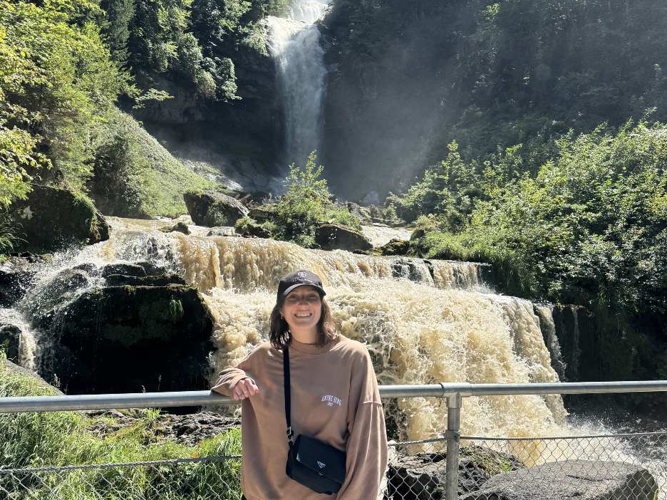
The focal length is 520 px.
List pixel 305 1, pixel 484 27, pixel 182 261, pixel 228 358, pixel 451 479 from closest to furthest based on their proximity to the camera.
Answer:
1. pixel 451 479
2. pixel 228 358
3. pixel 182 261
4. pixel 484 27
5. pixel 305 1

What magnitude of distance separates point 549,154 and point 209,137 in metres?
19.7

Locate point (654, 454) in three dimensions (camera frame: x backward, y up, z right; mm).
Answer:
(-8814, -3470, 5437)

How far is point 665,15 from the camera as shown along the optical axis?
1089 inches

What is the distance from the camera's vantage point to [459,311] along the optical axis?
9668 mm

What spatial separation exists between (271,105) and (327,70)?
17.1 feet

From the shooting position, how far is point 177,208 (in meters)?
20.9

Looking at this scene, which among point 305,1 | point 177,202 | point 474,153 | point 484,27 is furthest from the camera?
point 305,1

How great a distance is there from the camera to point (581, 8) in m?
29.9

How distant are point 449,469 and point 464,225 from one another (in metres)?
18.0

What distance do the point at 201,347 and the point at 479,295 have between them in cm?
606

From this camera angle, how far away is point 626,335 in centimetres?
1414

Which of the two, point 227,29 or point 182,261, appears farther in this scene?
point 227,29

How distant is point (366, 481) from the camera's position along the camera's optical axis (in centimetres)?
177

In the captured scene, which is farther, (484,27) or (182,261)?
(484,27)

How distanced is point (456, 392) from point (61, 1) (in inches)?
467

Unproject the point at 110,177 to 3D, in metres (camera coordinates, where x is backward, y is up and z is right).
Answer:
(-17.46, 2.43, -7.51)

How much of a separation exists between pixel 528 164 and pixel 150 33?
1982cm

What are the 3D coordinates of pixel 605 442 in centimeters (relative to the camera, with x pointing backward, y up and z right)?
(-942, -349, 492)

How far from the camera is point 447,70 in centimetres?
3494

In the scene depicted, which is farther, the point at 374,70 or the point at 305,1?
the point at 305,1

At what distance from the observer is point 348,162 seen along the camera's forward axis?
3637 cm

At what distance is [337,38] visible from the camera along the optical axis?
3783 cm
